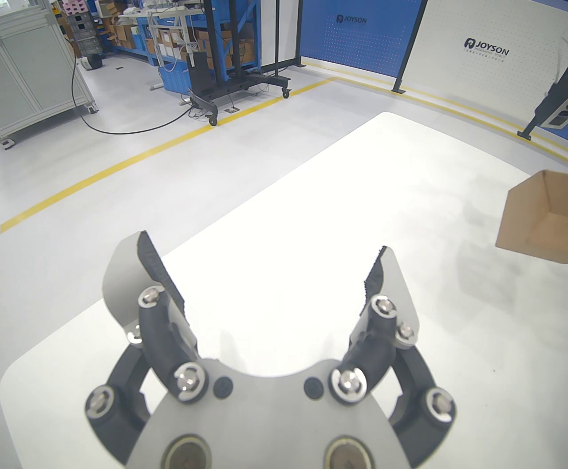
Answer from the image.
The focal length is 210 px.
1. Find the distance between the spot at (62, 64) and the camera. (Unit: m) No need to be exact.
1.73 metres
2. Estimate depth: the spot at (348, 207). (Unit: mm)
382 millimetres
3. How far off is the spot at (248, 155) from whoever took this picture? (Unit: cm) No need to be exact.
157 centimetres
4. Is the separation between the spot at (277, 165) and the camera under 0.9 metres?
no
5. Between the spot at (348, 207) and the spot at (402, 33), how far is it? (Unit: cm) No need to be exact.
303 centimetres
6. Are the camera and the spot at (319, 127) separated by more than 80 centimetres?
yes
